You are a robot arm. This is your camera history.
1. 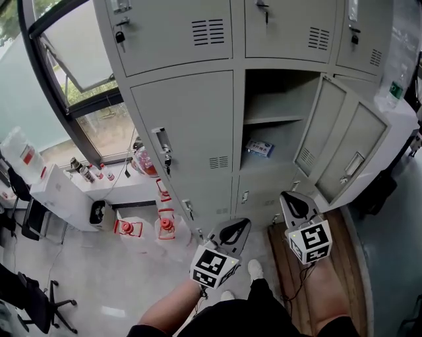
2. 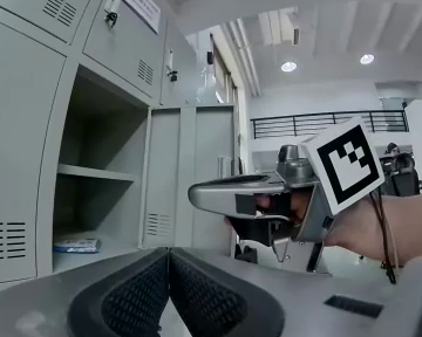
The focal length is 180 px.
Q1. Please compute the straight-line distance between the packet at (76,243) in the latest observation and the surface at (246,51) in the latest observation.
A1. About 623.0 cm.

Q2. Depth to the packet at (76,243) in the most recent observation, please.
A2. About 33.4 cm.

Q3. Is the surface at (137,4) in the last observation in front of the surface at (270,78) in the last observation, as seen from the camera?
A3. Yes.

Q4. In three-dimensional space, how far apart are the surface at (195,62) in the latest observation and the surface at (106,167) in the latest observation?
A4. About 68.8 cm.

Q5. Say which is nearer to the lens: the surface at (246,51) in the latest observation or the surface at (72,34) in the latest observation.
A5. The surface at (72,34) in the latest observation.

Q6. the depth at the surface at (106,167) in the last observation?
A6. About 55.2 cm.

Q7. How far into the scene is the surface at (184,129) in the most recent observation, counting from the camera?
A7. About 47.7 cm.

